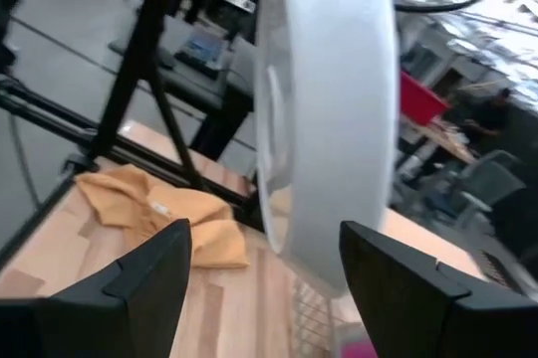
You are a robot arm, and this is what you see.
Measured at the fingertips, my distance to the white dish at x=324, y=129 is 4.9 cm.
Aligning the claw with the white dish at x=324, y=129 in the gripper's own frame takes 2.3 cm to the right and 2.9 cm up.
